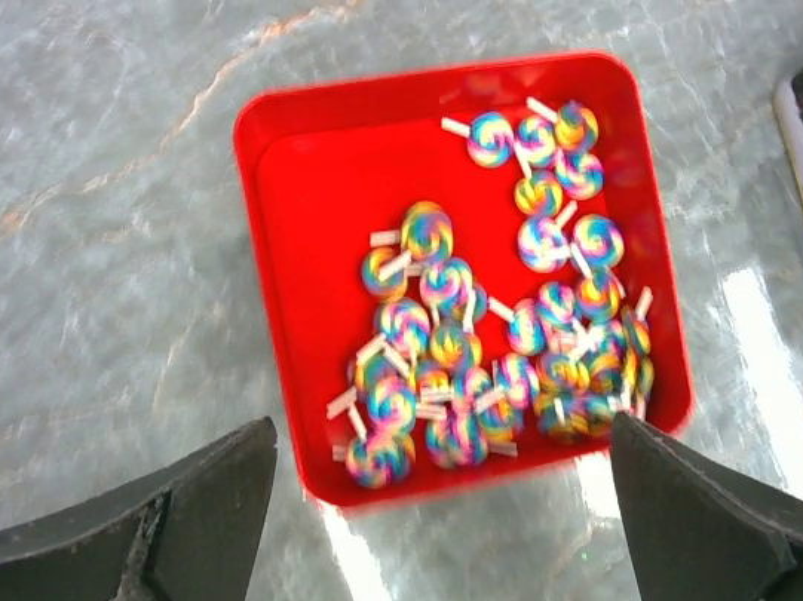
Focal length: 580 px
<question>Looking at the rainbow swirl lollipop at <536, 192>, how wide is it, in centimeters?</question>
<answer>2.5</answer>
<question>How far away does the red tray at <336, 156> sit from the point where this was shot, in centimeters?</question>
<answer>30.5</answer>
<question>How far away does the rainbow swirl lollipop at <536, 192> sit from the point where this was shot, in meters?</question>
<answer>0.311</answer>
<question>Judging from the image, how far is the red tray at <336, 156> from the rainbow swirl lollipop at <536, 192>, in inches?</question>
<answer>4.2</answer>
